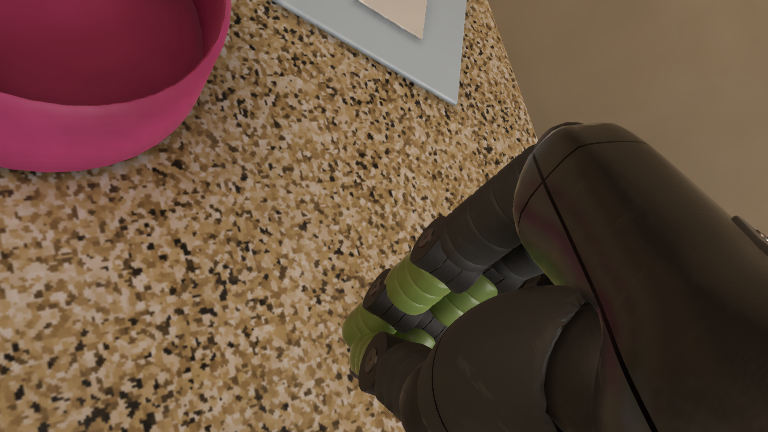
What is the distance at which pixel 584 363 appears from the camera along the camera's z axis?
0.092 m

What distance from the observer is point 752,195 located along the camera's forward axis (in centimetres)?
95.9

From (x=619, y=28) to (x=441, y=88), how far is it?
0.774 meters

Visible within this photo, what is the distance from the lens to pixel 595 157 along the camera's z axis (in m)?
0.119

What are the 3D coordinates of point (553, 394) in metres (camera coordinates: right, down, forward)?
(0.026, 0.027, 0.096)

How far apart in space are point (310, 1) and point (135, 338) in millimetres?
236

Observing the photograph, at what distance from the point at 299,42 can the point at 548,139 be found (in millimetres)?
288

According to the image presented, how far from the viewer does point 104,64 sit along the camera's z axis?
31.0 centimetres

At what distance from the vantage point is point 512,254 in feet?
0.568

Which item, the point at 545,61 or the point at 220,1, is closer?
the point at 220,1

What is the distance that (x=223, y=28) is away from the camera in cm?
29.9

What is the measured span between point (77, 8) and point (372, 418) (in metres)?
0.258

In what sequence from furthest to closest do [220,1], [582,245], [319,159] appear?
[319,159] → [220,1] → [582,245]

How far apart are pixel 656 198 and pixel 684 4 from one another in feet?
3.449

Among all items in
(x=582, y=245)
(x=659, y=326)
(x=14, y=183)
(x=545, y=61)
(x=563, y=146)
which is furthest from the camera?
(x=545, y=61)

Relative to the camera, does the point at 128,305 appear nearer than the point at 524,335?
No

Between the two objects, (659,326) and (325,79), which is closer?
(659,326)

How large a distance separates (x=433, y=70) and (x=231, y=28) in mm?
151

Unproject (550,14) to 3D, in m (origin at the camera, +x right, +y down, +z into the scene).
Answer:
(0.316, -0.382, 1.192)

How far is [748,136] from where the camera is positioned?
0.953m

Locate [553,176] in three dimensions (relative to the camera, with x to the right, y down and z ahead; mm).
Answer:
(33, -8, 124)

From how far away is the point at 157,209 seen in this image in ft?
1.003

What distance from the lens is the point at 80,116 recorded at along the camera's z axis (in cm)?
24.7
